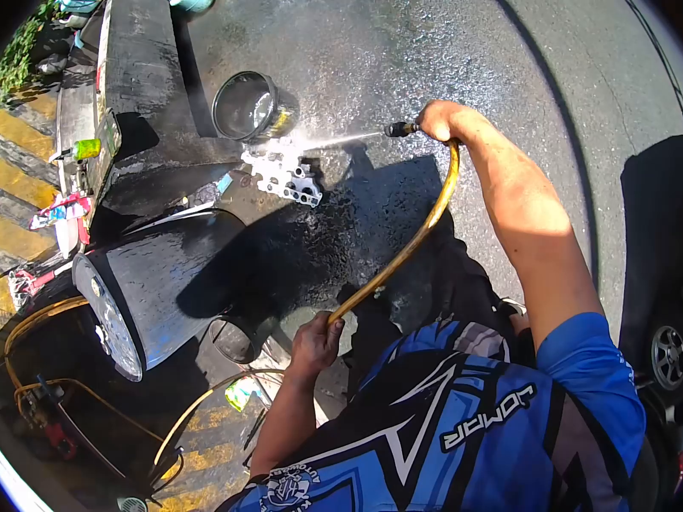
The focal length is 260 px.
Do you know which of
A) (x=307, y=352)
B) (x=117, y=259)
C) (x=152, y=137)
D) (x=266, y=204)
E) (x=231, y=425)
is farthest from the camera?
(x=231, y=425)

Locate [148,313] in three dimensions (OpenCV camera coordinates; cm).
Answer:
(-68.7, 19.5, 73.1)

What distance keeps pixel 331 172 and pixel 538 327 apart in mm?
1168

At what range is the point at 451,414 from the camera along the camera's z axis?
186mm

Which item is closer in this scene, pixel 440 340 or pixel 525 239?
pixel 525 239

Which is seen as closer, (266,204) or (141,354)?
(141,354)

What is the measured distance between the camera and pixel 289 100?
1.184m

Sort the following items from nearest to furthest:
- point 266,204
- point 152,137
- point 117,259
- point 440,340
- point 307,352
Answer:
point 307,352 → point 440,340 → point 117,259 → point 152,137 → point 266,204

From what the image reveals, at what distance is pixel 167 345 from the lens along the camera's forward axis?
0.837 metres

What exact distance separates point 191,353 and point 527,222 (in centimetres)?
191.3

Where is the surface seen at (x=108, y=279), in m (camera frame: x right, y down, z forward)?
(-0.798, 0.068, 0.629)

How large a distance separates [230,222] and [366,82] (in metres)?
1.064

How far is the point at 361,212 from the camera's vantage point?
1.244 meters

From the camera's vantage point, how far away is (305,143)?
1.155 m

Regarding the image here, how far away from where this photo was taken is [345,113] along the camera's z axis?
1134 millimetres

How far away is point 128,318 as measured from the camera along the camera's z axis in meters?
0.647

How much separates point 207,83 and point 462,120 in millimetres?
1693

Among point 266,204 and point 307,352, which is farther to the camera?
point 266,204

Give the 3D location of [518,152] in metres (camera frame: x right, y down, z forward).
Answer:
(0.226, -0.135, 0.261)

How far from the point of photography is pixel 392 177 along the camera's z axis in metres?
1.155

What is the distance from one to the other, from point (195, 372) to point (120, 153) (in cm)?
147.0

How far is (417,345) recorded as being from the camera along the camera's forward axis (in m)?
0.510

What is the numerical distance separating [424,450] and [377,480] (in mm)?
47
